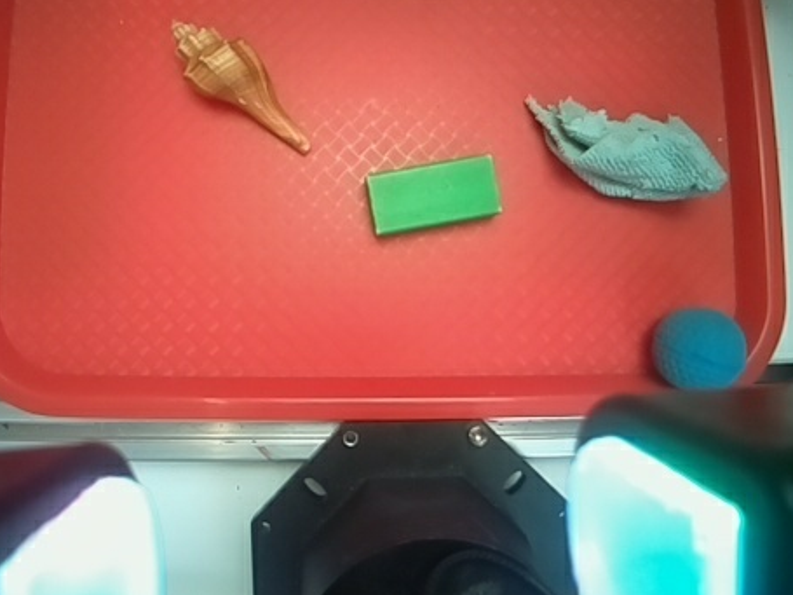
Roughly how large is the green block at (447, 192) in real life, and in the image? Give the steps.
Actual size ≈ 6.4 cm
Edge pixels: (369, 206), (498, 184)
Size in the image = √((498 - 369)² + (206 - 184)²) = 131 px
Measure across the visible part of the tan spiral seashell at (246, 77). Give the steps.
Actual size ≈ 2.8 cm
Edge pixels: (230, 106), (259, 56)
Size in the image = √((259 - 230)² + (106 - 56)²) = 58 px
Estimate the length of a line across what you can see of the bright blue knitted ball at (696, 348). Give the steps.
Actual size ≈ 4.0 cm
Edge pixels: (652, 348), (746, 348)
Size in the image = 746 - 652 = 94 px
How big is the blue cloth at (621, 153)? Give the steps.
Actual size ≈ 8.2 cm
Edge pixels: (548, 141), (724, 170)
Size in the image = √((724 - 548)² + (170 - 141)²) = 178 px
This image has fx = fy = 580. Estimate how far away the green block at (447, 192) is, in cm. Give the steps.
Distance from the camera = focal length × actual size / size in the image = 580 × 6.4 / 131 = 28.3 cm
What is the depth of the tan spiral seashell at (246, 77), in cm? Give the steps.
Distance from the camera = focal length × actual size / size in the image = 580 × 2.8 / 58 = 28.0 cm
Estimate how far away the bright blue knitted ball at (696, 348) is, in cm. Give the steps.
Distance from the camera = focal length × actual size / size in the image = 580 × 4.0 / 94 = 24.7 cm
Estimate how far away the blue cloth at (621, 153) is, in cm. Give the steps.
Distance from the camera = focal length × actual size / size in the image = 580 × 8.2 / 178 = 26.7 cm
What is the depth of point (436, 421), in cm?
27.4
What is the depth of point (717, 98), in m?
0.30
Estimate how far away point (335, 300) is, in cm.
28.7
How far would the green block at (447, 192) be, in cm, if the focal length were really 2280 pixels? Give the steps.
Distance from the camera = focal length × actual size / size in the image = 2280 × 6.4 / 131 = 111.4 cm
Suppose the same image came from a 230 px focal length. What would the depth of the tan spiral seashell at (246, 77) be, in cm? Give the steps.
Distance from the camera = focal length × actual size / size in the image = 230 × 2.8 / 58 = 11.1 cm
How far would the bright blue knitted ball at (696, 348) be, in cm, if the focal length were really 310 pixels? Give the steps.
Distance from the camera = focal length × actual size / size in the image = 310 × 4.0 / 94 = 13.2 cm
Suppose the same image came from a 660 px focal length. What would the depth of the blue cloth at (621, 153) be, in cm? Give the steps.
Distance from the camera = focal length × actual size / size in the image = 660 × 8.2 / 178 = 30.4 cm
